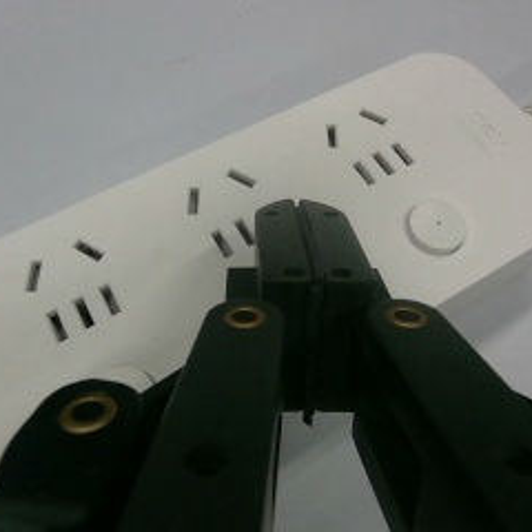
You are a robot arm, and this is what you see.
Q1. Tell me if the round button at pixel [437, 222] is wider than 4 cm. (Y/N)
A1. N.

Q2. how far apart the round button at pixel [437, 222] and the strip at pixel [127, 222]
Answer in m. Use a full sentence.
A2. Between the round button at pixel [437, 222] and the strip at pixel [127, 222], the distance is 0.078 m.

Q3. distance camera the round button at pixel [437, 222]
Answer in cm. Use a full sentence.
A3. From the lens, the round button at pixel [437, 222] is about 12.1 cm away.

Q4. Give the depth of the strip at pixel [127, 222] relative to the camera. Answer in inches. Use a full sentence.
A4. From where the picture was taken, the strip at pixel [127, 222] is about 4.7 in away.

